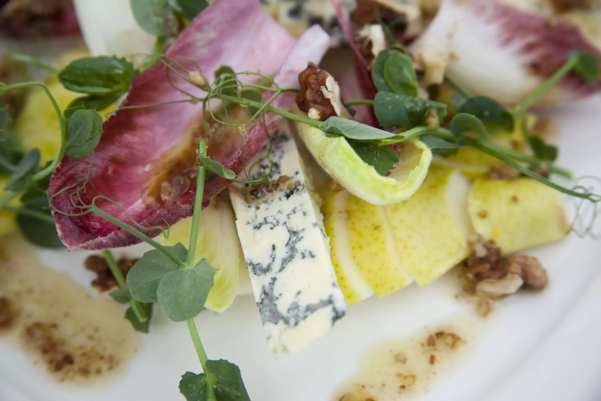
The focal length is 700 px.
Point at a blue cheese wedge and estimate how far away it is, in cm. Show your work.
Location: (287, 249)
Edge pixels: (273, 134), (303, 345)
Apparent size = sqrt((303 - 273)^2 + (345 - 134)^2) = 213 px
Physical size ≈ 5.8 cm
Distance from the camera = focal length * physical size / apparent size = 700 * 5.8 / 213 = 19.1 cm
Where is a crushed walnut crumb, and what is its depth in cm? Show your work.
Location: (501, 270)
Edge pixels: (464, 261), (547, 281)
Apparent size = sqrt((547 - 464)^2 + (281 - 261)^2) = 85 px
Physical size ≈ 2.6 cm
Distance from the camera = focal length * physical size / apparent size = 700 * 2.6 / 85 = 21.4 cm
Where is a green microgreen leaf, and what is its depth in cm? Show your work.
Location: (98, 75)
Edge pixels: (58, 77), (134, 74)
Apparent size = sqrt((134 - 58)^2 + (77 - 74)^2) = 76 px
Physical size ≈ 2.3 cm
Distance from the camera = focal length * physical size / apparent size = 700 * 2.3 / 76 = 21.2 cm
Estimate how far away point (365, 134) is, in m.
0.187
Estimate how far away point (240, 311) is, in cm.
21.3
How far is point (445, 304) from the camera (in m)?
0.212
